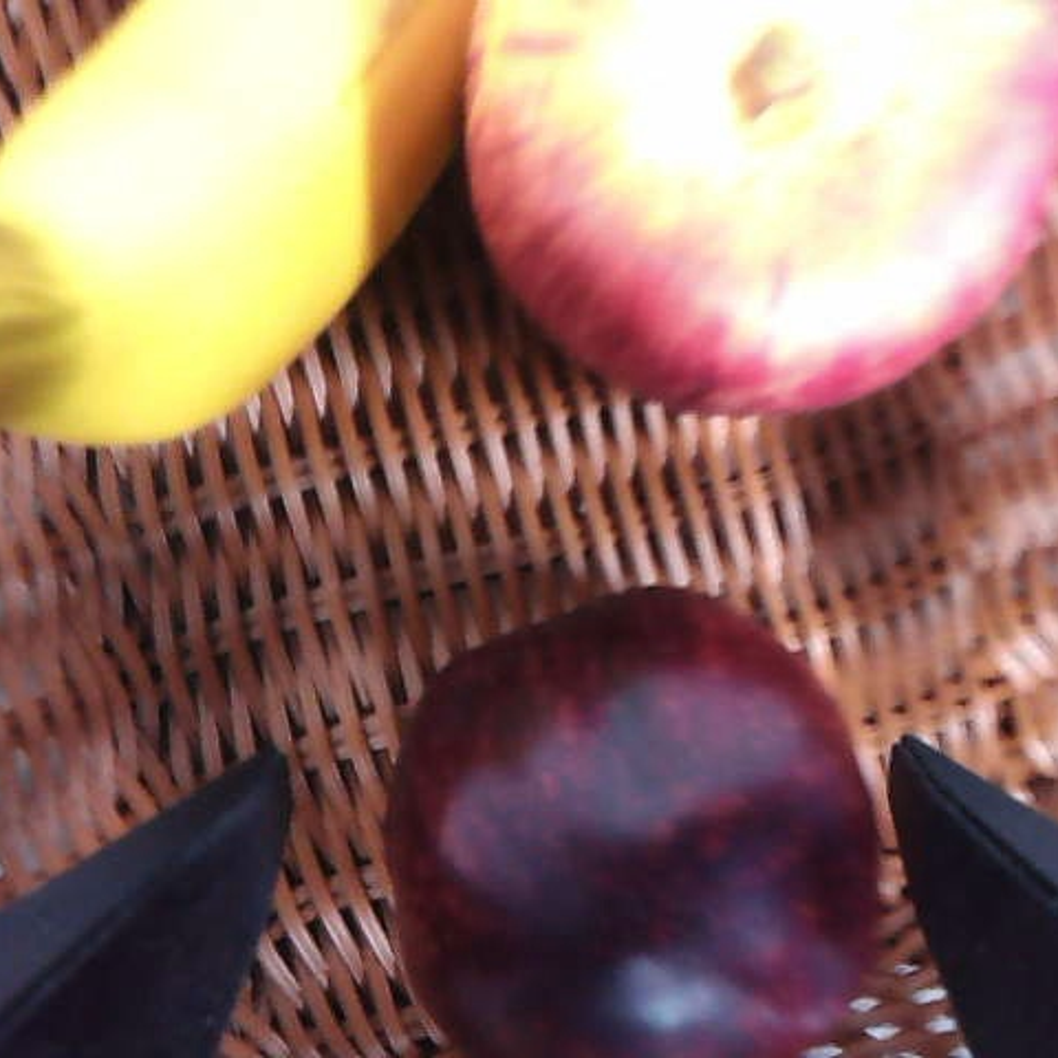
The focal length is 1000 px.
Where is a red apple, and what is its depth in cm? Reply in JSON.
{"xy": [750, 203], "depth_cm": 10.2}
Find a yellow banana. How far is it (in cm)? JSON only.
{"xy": [173, 221], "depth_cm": 9.8}
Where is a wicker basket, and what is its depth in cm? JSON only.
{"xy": [1021, 549], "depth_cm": 15.4}
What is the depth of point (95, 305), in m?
0.089
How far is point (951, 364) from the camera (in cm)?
15.7
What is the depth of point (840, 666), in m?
0.166
